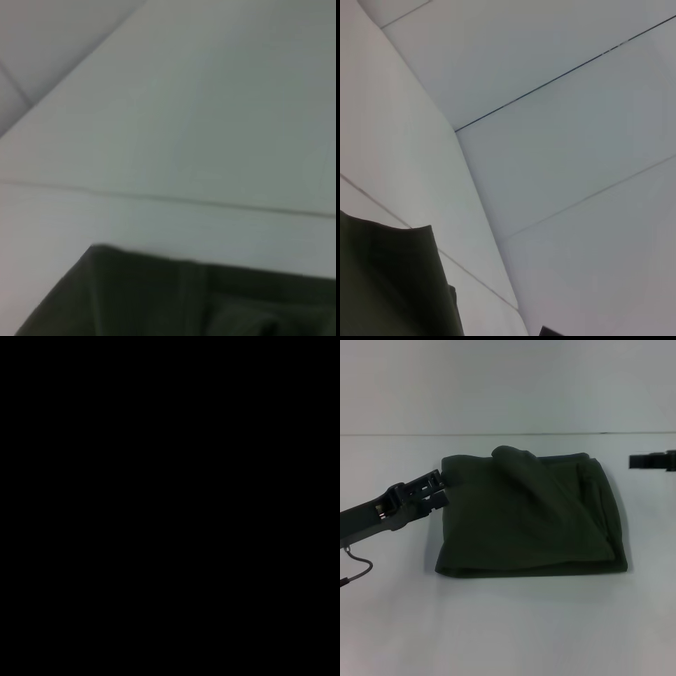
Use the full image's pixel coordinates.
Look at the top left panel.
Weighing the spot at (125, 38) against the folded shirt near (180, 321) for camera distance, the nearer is the folded shirt near (180, 321).
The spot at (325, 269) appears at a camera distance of 14.2 in.
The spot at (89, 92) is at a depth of 33.4 in.
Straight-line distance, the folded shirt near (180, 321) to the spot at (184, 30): 25.8 in.
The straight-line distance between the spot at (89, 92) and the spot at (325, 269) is 22.8 in.
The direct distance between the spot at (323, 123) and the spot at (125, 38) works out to 22.8 in.
